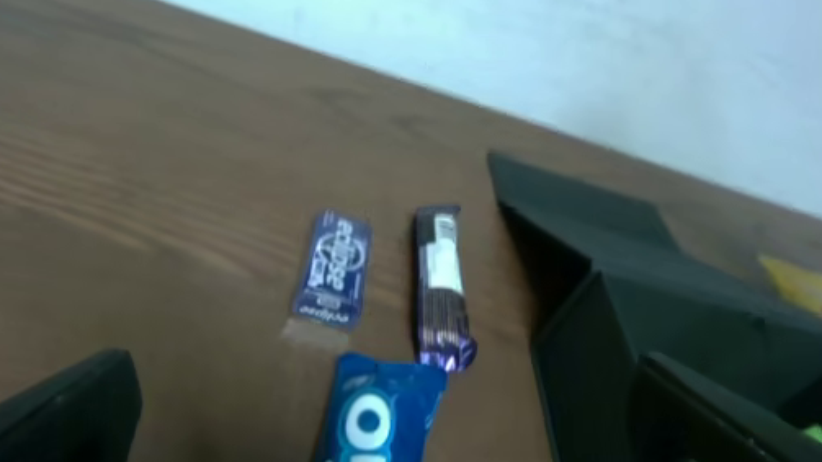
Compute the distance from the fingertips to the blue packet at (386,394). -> about 165 millimetres
